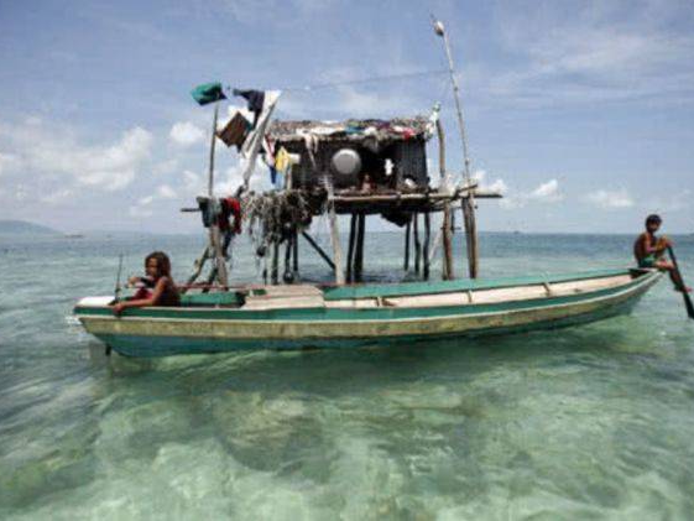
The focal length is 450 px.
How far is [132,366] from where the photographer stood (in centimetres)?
932

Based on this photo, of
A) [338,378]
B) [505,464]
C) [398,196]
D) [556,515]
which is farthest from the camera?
[398,196]

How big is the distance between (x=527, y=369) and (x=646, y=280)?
5.07m

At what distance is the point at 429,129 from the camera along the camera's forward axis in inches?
657

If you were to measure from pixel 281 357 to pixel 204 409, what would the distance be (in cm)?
238

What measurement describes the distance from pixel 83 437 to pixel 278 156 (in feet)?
32.2

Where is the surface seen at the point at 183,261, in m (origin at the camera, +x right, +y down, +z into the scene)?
(-16.53, 0.11, 46.18)

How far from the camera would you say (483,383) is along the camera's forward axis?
26.9 ft

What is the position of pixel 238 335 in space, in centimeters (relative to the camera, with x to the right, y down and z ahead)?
(-218, 152, 913)

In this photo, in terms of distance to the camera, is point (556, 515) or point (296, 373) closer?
point (556, 515)

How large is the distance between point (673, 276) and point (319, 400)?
1095cm

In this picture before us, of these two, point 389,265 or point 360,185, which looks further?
point 389,265

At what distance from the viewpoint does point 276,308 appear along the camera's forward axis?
9.10 meters

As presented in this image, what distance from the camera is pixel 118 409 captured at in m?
7.44

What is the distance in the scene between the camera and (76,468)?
5.76m

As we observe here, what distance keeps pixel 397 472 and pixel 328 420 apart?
1.66 meters

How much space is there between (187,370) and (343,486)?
485cm

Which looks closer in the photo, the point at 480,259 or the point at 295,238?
the point at 295,238

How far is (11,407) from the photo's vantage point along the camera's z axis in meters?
7.81

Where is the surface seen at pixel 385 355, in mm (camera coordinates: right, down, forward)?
(825, 2025, 9576)

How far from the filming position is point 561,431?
6.34 metres

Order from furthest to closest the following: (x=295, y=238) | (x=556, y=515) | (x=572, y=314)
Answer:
(x=295, y=238) > (x=572, y=314) > (x=556, y=515)

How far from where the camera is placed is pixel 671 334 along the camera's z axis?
11.6 metres
